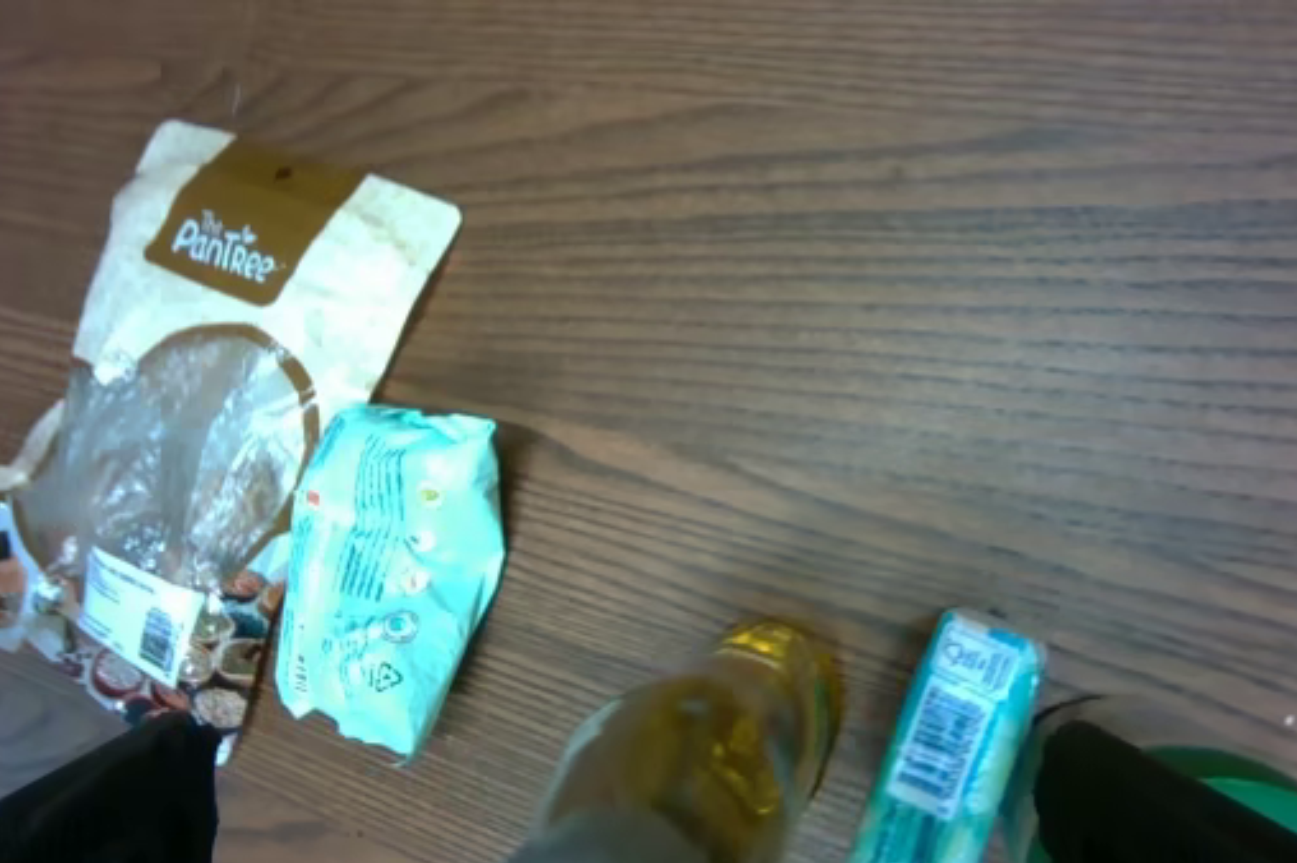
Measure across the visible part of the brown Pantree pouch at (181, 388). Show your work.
True span ≈ 21.4 cm
Edges: (61, 664), (283, 156)
Apparent span = √((283 − 61)² + (664 − 156)²) = 554 px
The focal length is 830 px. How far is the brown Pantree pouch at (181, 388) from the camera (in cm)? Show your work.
Depth = focal length × true span ÷ apparent span = 830 × 21.4 ÷ 554 = 32.1 cm
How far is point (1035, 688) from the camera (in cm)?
19.4
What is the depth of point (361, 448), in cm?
27.2
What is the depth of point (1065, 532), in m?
0.24
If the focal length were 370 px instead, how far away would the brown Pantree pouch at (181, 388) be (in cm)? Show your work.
Depth = focal length × true span ÷ apparent span = 370 × 21.4 ÷ 554 = 14.3 cm
